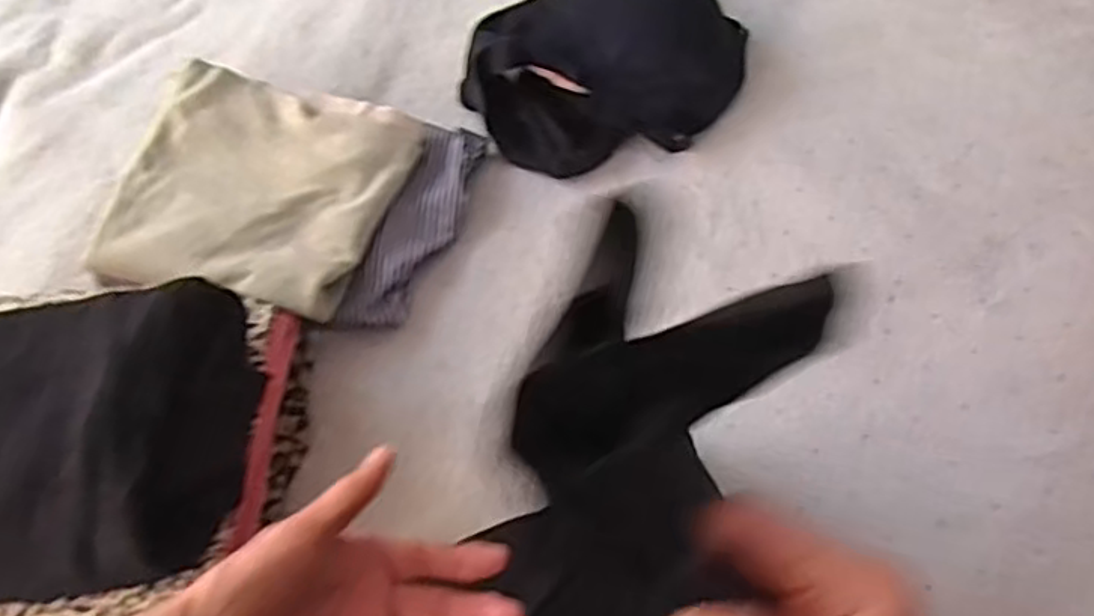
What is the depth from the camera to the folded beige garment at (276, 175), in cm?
60.9
